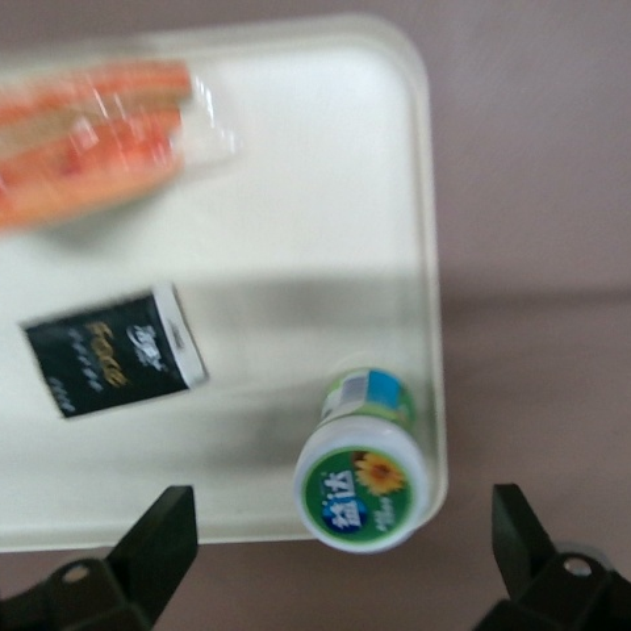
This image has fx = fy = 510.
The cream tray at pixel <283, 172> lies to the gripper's left.
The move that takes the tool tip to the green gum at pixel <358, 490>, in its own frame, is 0.1 cm to the right, 2.2 cm down and 4.4 cm forward.
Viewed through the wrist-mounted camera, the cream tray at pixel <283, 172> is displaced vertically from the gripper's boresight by 11.1 cm up.
